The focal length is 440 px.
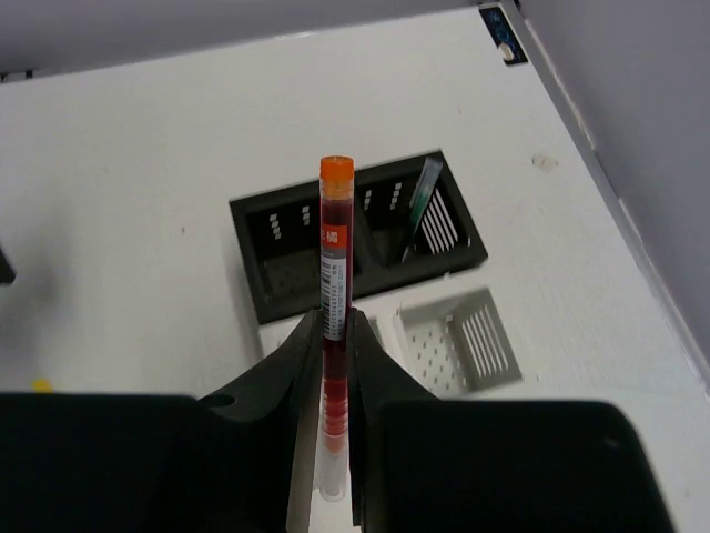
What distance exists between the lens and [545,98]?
576mm

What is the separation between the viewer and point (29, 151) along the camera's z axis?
501mm

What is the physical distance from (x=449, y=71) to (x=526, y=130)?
13.0 cm

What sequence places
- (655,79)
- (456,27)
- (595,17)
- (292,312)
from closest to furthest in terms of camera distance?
(292,312) → (655,79) → (595,17) → (456,27)

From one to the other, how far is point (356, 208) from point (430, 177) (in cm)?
7.0

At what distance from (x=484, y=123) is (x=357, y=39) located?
20.9 centimetres

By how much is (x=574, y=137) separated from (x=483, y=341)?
0.35 m

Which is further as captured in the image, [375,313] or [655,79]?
[655,79]

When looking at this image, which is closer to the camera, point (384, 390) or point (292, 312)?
point (384, 390)

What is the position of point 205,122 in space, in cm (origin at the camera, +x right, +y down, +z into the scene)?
(-18.3, -18.4, 52.8)

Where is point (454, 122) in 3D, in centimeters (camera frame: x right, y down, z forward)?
(12.6, -19.2, 55.2)

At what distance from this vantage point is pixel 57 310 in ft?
1.45

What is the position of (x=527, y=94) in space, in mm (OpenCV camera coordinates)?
(230, -238, 576)

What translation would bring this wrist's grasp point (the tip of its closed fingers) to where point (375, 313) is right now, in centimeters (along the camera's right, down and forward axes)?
(2.1, 1.4, 17.7)

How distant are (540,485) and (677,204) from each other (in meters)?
0.57

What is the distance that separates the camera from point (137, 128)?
520mm

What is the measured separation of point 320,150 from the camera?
1.722 ft

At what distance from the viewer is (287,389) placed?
8.1 centimetres

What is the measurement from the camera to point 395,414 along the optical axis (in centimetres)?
3.3

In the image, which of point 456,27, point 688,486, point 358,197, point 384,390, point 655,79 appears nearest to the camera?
point 384,390

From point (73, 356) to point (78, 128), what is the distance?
0.28 m

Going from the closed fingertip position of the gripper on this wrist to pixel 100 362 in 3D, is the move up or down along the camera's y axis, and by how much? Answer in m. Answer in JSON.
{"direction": "down", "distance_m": 0.072}

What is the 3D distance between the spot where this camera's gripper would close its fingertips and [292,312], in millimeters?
179

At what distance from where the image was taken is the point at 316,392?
10.4 centimetres

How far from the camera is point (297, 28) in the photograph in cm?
62.1

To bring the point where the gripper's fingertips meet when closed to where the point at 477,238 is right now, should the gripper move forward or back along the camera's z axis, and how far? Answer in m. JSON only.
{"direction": "forward", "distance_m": 0.203}

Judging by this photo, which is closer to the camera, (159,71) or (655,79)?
(655,79)
